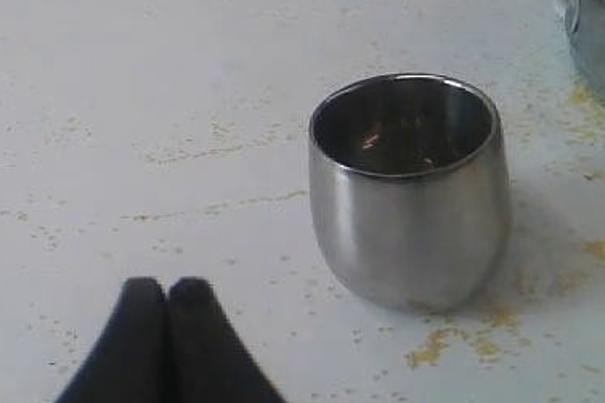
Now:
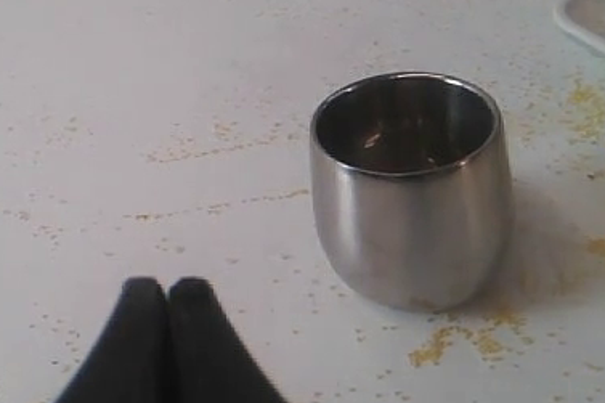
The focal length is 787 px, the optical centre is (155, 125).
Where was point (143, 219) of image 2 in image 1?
[141, 219]
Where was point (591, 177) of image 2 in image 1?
[589, 178]
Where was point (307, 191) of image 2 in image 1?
[305, 192]
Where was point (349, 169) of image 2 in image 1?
[347, 170]
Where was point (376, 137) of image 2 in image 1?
[374, 138]
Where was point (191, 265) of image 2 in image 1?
[189, 266]
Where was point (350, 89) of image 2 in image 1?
[349, 89]
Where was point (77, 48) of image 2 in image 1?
[76, 48]
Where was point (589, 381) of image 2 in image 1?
[586, 383]
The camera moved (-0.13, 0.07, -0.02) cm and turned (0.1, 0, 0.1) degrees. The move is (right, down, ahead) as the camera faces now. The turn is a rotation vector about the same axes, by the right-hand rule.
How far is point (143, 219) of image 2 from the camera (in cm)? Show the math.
Same point in image 1: (141, 219)
Lens distortion: small
Corrected for the turn = (141, 219) rotated by (-0.1, 0, -0.1) degrees = (141, 220)
Parallax in x = 141 - 143 = -2 px, too small to triangulate
Depth by eye ≈ 39.5 cm
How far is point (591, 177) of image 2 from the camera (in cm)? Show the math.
Same point in image 1: (589, 178)
Lens distortion: small
Corrected for the turn = (589, 178) rotated by (-0.1, 0, -0.1) degrees = (589, 179)
Parallax in x = 589 - 591 = -2 px, too small to triangulate
Depth by eye ≈ 35.0 cm
